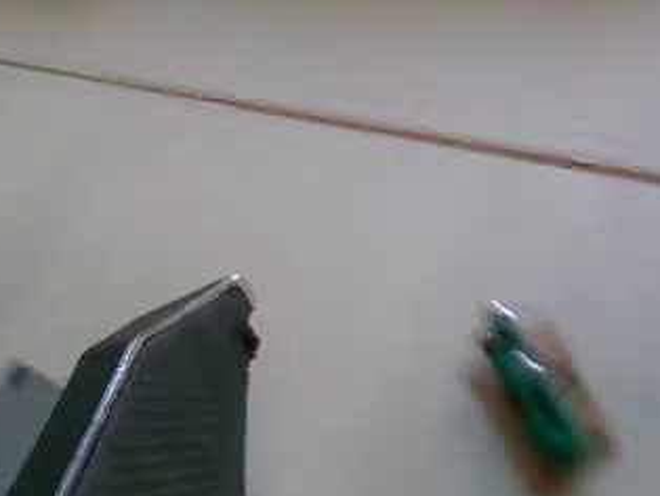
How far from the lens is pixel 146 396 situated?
3.25 inches

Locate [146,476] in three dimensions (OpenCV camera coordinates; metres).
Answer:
(-0.016, 0.021, 0.078)

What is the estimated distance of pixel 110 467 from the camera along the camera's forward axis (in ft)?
0.244

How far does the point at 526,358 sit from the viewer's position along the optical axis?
9.05 inches

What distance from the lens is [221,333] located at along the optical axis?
0.103 metres

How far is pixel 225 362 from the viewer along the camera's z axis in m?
0.103

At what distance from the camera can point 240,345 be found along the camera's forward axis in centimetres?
10.8

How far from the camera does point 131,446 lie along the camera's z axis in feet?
0.255

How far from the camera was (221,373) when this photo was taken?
10.0 centimetres

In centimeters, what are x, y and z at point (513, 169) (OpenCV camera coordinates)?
(6.4, -2.7, 27.9)

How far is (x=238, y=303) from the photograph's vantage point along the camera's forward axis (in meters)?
0.110

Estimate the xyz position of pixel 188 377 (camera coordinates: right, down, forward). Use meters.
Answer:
(-0.015, 0.014, 0.091)
